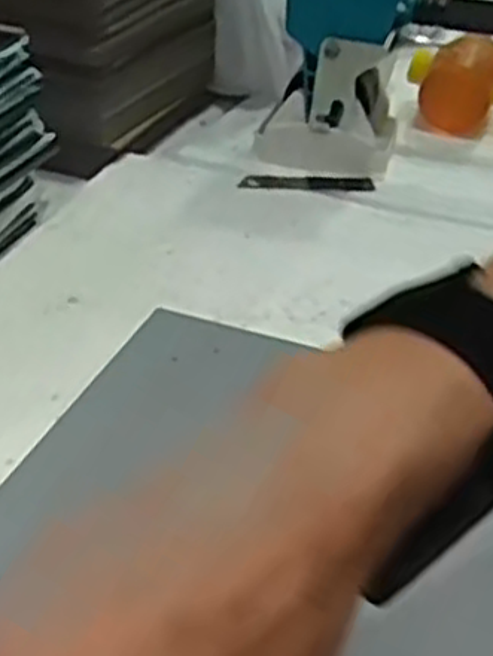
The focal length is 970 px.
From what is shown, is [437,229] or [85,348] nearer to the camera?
[85,348]

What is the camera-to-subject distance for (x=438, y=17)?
758 mm

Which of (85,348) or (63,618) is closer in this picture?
(63,618)

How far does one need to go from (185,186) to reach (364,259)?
0.565ft

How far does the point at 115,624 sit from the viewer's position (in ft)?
0.72

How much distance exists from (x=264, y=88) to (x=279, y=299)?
1.266 feet

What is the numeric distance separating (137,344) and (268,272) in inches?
5.21

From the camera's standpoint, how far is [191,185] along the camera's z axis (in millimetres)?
755

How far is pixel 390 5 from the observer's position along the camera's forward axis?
714mm

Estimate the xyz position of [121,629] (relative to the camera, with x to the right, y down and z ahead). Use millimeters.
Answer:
(-28, 69, 219)

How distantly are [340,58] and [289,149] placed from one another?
0.267ft

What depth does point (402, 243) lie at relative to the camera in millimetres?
684

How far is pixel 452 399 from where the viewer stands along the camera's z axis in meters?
0.23

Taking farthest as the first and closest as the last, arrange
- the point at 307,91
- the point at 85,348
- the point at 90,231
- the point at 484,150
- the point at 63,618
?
the point at 484,150
the point at 307,91
the point at 90,231
the point at 85,348
the point at 63,618

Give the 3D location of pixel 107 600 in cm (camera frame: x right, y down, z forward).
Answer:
(-3.2, 6.3, 22.4)

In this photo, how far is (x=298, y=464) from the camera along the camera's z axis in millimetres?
236

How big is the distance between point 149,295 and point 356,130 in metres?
0.26

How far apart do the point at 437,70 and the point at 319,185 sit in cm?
20.2

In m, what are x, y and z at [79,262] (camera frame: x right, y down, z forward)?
(-0.108, -0.042, 0.623)

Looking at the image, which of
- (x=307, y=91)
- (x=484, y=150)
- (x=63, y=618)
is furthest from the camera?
(x=484, y=150)

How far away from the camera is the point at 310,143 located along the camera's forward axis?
30.55 inches

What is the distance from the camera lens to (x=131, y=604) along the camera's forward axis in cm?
22.1
